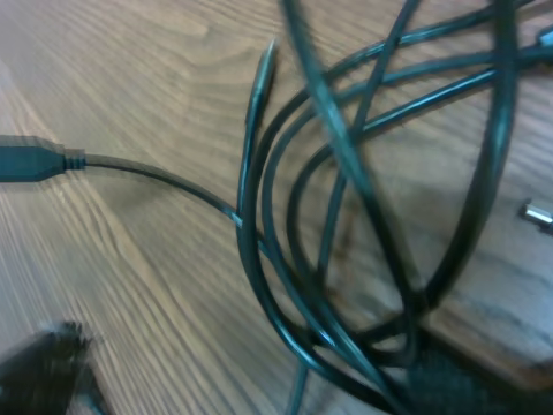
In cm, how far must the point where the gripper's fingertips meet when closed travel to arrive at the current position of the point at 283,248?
6.9

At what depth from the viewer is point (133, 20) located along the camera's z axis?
250 millimetres

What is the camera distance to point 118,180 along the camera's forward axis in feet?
0.724

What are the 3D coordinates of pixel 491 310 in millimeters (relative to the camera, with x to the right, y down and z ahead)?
(70, 34, 127)

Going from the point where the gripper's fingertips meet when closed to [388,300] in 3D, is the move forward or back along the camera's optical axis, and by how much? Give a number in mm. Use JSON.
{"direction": "forward", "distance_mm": 46}

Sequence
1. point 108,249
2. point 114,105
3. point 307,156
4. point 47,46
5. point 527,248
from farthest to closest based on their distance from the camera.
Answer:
point 47,46 > point 114,105 > point 108,249 > point 307,156 > point 527,248

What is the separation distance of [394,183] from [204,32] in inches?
5.67

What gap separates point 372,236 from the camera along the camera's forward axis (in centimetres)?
14.9

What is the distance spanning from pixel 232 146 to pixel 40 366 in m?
0.136

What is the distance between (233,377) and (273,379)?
0.019 m

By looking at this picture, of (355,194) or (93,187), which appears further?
(93,187)

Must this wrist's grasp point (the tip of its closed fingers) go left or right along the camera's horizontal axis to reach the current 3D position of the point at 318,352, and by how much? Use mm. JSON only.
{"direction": "right", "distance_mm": 23}

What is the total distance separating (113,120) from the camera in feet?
0.773

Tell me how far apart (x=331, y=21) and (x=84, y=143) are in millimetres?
175

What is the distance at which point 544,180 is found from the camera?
128mm

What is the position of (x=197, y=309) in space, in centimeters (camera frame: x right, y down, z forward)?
(-3.8, 4.9, 17.7)

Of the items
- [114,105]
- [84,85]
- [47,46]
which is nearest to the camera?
[114,105]

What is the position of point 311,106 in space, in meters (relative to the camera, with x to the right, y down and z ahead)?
(0.016, -0.046, 0.173)

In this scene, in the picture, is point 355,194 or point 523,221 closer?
point 523,221

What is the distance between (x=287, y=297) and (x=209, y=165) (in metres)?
0.079

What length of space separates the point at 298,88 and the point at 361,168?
53 mm

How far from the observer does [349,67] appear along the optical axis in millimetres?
169

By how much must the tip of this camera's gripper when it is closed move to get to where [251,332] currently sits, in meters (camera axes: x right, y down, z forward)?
(-0.004, 0.020, 0.067)

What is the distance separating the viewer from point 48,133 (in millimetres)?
268

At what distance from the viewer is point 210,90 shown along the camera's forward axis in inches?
7.99

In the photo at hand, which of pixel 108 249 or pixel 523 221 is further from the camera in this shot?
pixel 108 249

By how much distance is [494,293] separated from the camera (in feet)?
0.418
